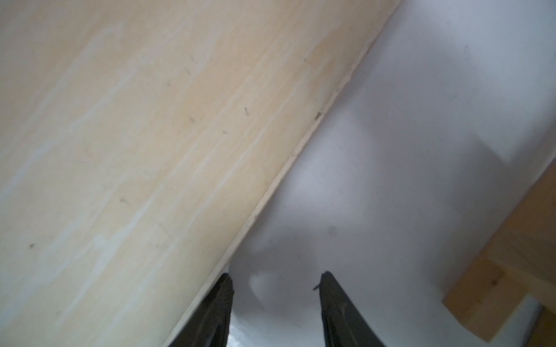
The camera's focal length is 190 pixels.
Between the easel @ (495, 285) and the spot at pixel (217, 81), the distance is 16.0 centimeters.
Taking depth into account, the spot at pixel (317, 303) and the spot at pixel (181, 90) are 11.7 centimeters apart.
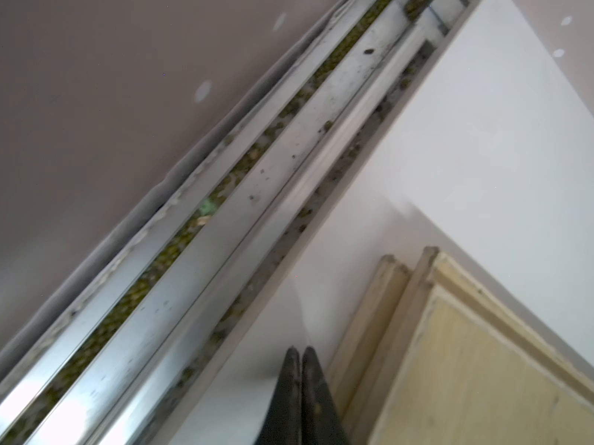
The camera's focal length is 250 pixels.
Between the aluminium frame rail @ (253, 200) and the spot at pixel (131, 299), the distance is 7.6 centimeters.
Taking depth into account, the spot at pixel (206, 380) and the spot at pixel (273, 424) are 4.0 centimeters apart.
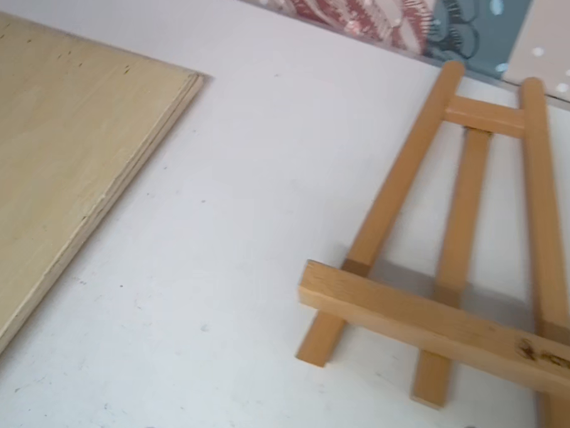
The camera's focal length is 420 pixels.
Between the top crossbar @ (483, 121) and the spot at pixel (117, 217), the distance is 31.3 centimeters.
Taking depth into account, the spot at pixel (341, 168) and the spot at pixel (343, 12) are 21.2 centimeters apart.
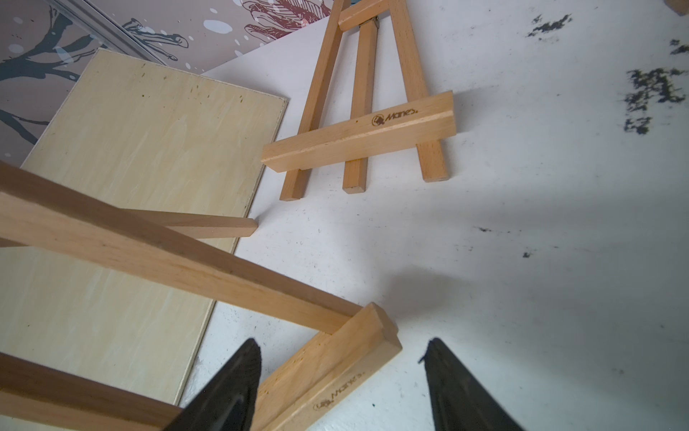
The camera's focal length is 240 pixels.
Between the spot at pixel (320, 199) and the easel @ (111, 241), the distance is 18.7 centimeters.
Taking depth into account, the spot at pixel (251, 95) and the spot at pixel (563, 138) are 36.6 centimeters apart.
